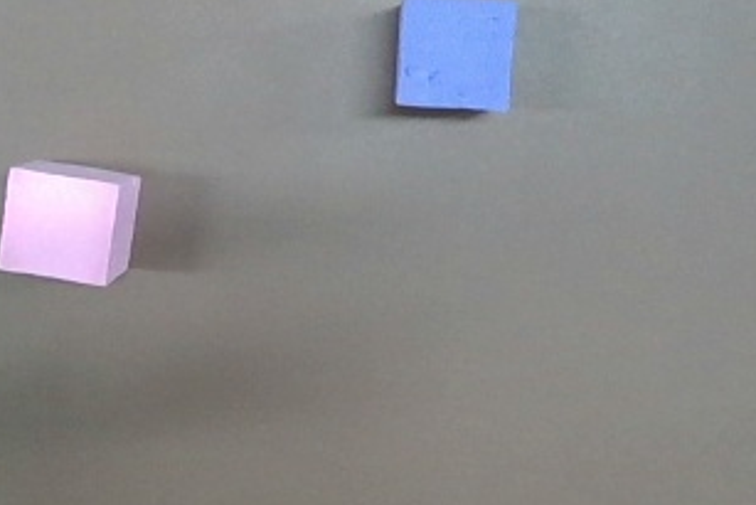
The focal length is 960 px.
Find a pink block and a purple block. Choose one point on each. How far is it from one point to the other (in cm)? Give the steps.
Pink block: pixel (67, 227), depth ≈ 52.3 cm
Purple block: pixel (456, 38), depth ≈ 50.9 cm
Offset across the image ≈ 23.4 cm
Depth offset = 52.3 − 50.9 = 1.4 cm
Straight-line distance = √(offset across the image² + depth offset²) = √(23.4² + 1.4²) = 23.4 cm
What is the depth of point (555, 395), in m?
0.602
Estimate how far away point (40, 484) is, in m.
0.621
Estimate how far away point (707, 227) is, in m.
0.583
